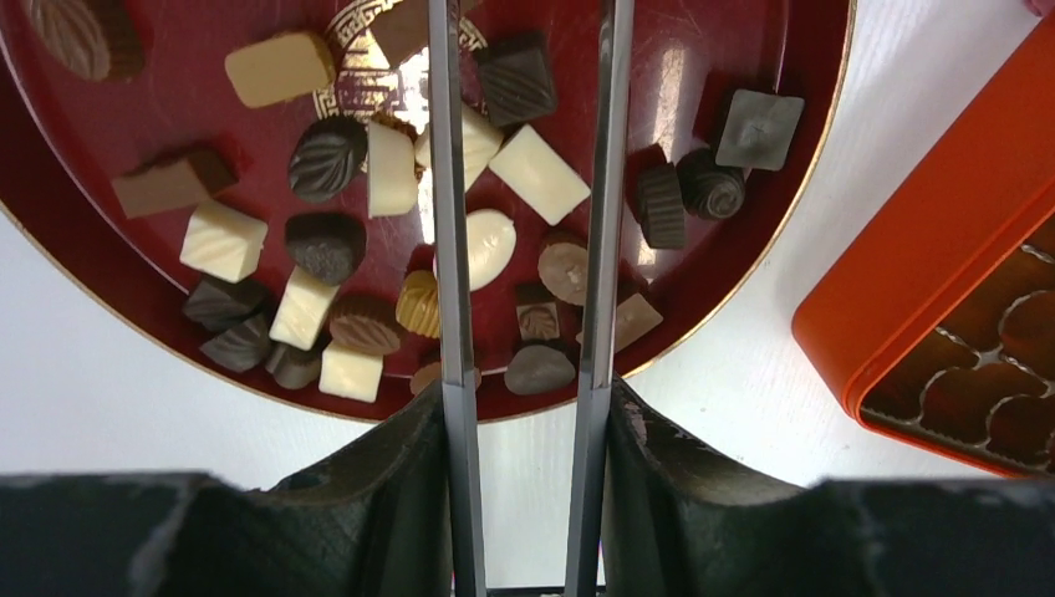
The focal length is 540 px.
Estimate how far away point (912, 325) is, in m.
0.20
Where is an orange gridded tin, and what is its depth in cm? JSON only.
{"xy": [924, 322], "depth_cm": 20.1}
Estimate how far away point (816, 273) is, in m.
0.25
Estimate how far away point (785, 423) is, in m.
0.31
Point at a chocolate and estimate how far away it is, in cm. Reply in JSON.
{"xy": [324, 235], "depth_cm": 21.5}
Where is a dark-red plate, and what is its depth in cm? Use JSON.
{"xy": [715, 46], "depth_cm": 19.1}
